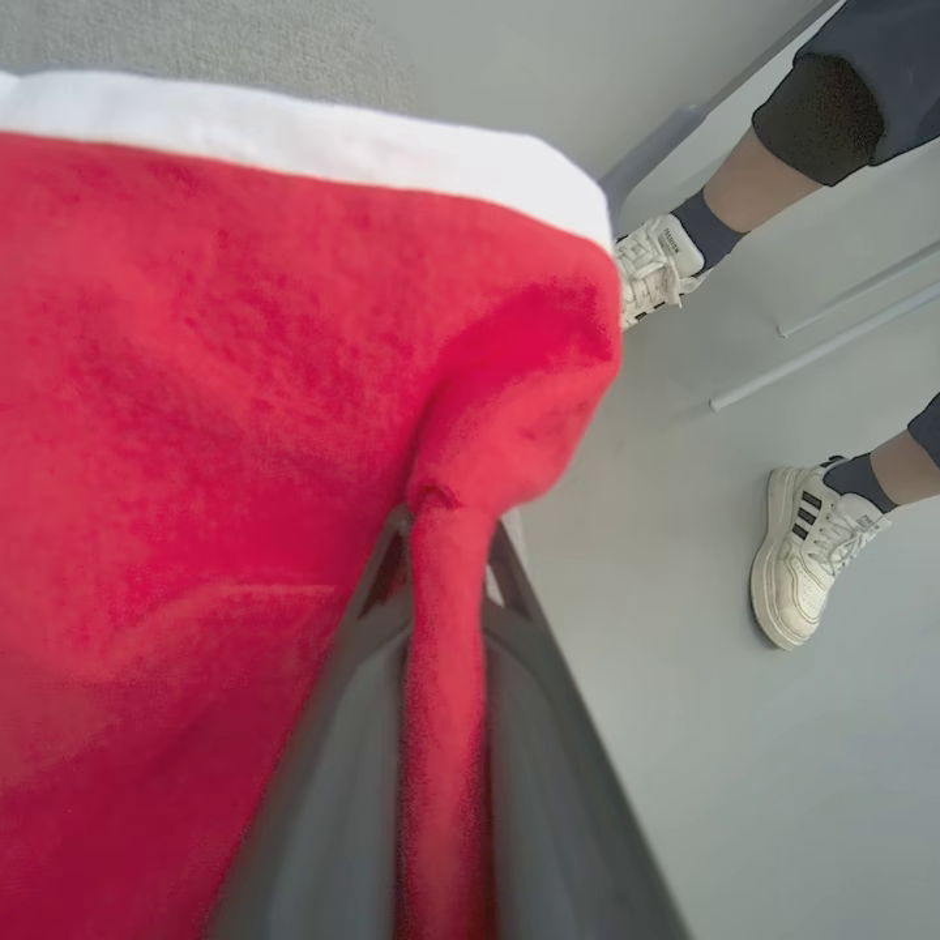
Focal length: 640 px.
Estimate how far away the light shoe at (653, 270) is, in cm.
75.1
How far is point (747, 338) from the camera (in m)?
1.088
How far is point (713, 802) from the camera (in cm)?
82.0
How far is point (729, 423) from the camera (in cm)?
102.7
